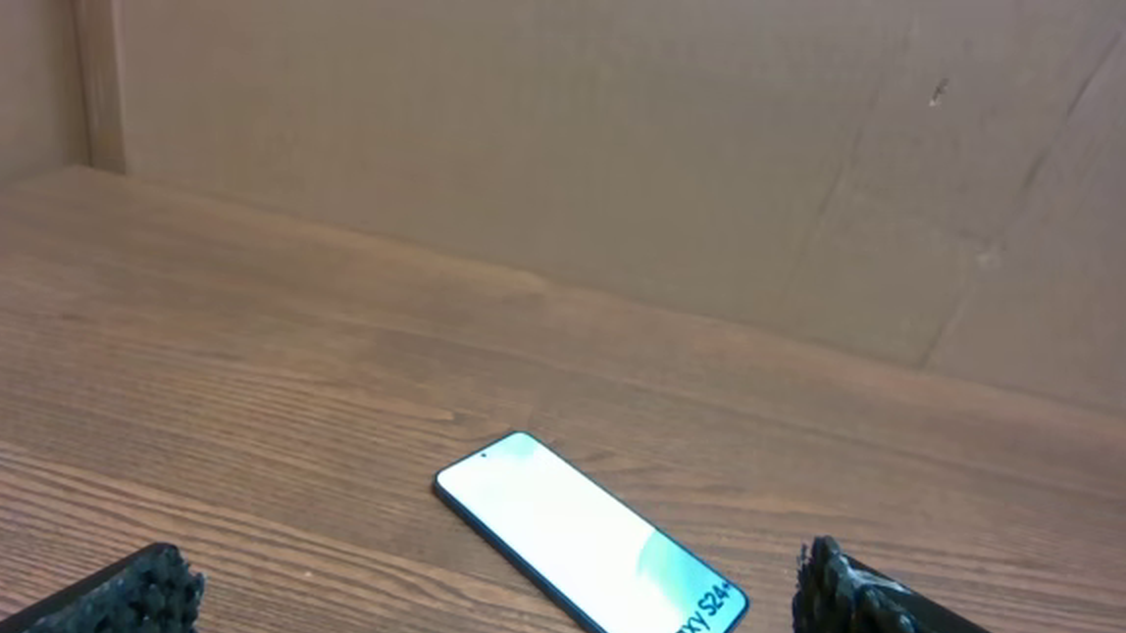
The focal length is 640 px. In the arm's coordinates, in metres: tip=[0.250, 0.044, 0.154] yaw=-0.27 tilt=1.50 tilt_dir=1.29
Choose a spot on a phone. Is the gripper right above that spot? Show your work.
Phone: pixel (652, 600)
Going straight down, the gripper lands: below the picture
Gap right in the picture ≈ 0.102 m
Gap up in the picture ≈ 0.133 m
Picture right, in the arm's axes = (cos(yaw), sin(yaw)) = (cos(-0.27), sin(-0.27)) = (0.964, -0.267)
Picture up, in the arm's axes = (-sin(yaw), cos(yaw)) = (0.267, 0.964)
Move = gap right × picture right + gap up × picture up = 0.102 × (0.964, -0.267) + 0.133 × (0.267, 0.964) = (0.134, 0.101) m
Goal = tip + move = (0.250, 0.044) + (0.134, 0.101) = (0.384, 0.145) m
Length of the move = √(0.134² + 0.101²) = 0.168 m
Lined up (within 0.02 m)? 0.168 ≥ 0.02, so no
